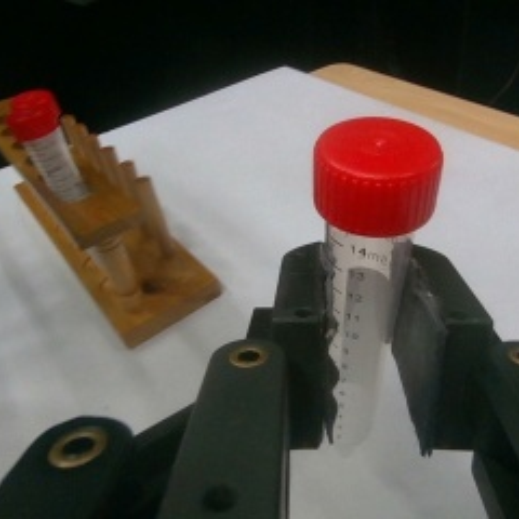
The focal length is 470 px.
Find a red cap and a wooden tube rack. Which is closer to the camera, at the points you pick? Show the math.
Red cap: at (377, 161), depth ≈ 6.1 cm
Wooden tube rack: at (148, 284), depth ≈ 30.1 cm
Comparison: 6.1 < 30.1
Closer to the camera: red cap
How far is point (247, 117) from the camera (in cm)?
51.6
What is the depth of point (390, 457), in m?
0.217
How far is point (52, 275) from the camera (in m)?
0.341
